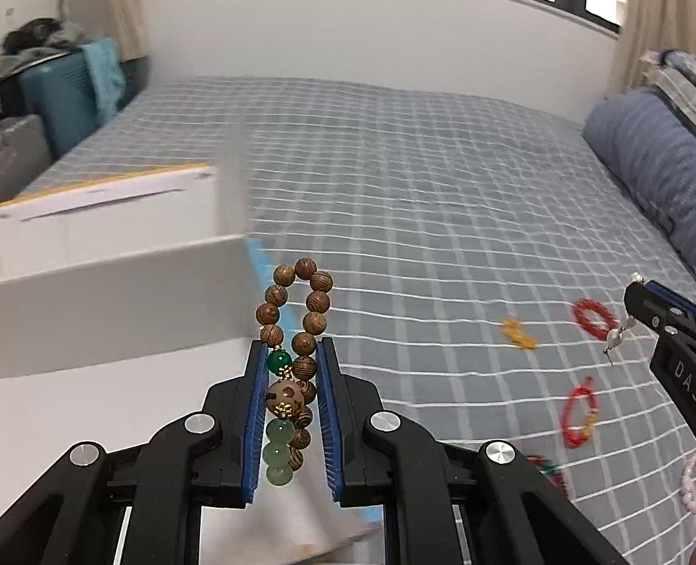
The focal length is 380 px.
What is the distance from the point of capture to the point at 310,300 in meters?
0.131

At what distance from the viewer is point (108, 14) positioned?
755 mm

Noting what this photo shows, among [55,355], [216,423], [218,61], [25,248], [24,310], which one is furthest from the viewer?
[218,61]

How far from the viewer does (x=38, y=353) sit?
256mm

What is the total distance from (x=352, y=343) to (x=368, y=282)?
102 millimetres

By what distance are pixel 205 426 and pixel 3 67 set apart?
3.539 feet

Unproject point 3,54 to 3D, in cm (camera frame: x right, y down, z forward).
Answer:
(-91.0, -62.7, 54.1)

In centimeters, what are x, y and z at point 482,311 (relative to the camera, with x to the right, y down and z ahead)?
(16.2, 3.6, 43.0)

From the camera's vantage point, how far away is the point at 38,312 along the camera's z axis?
0.766ft

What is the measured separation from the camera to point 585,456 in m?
0.282

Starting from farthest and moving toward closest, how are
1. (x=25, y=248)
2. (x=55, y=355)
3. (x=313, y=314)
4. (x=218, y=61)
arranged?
(x=218, y=61)
(x=25, y=248)
(x=55, y=355)
(x=313, y=314)

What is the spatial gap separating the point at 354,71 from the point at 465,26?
40.1 centimetres

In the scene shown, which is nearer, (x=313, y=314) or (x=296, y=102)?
(x=313, y=314)

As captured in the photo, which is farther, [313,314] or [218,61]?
[218,61]

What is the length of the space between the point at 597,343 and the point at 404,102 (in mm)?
869

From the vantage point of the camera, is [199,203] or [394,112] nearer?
[199,203]

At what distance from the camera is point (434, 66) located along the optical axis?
1.034 metres

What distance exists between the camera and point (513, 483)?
60 millimetres

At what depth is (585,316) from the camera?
1.440 feet

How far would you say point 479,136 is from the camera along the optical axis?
906 mm

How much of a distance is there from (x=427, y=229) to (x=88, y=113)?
0.943 m

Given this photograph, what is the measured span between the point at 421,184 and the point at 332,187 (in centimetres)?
17.3

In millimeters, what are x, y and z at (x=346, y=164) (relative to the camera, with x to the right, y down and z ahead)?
(1, -236, 732)
